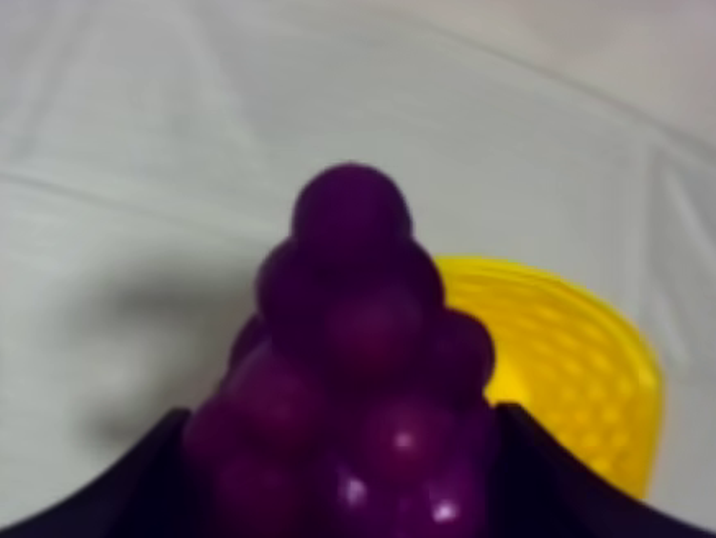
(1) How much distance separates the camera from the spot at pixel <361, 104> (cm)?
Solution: Around 41.4 centimeters.
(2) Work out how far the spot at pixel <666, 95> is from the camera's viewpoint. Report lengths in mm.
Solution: Around 443 millimeters.
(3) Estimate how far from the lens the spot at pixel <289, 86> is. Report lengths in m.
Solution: Around 0.407 meters.
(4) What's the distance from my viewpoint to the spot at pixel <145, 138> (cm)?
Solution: Around 38.0 centimeters.
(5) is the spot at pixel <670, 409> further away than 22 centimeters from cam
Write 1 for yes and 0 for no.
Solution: 1
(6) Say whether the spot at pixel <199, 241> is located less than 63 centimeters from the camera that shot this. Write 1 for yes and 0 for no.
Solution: 1
